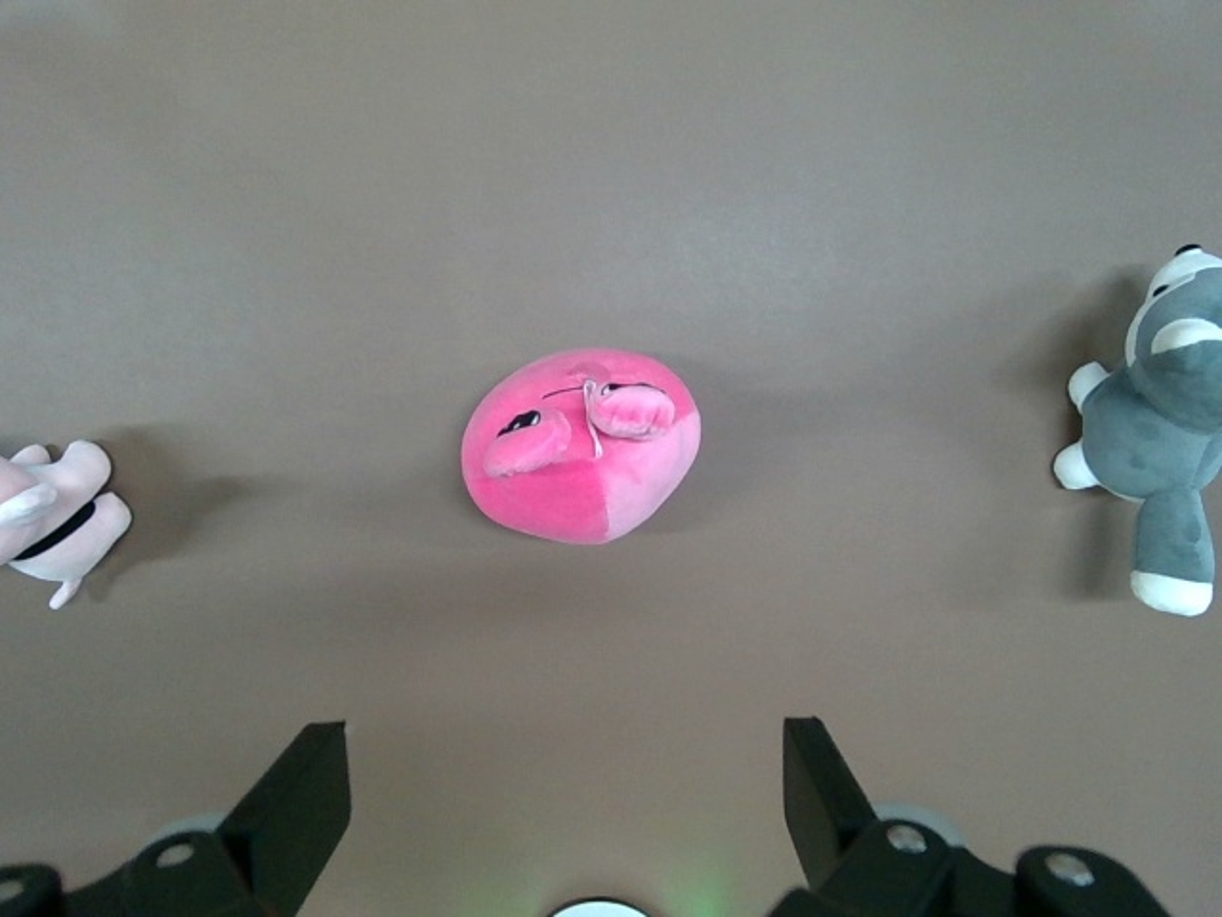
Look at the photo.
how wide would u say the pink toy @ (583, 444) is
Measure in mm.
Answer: 199 mm.
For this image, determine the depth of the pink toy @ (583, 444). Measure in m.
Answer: 0.572 m.
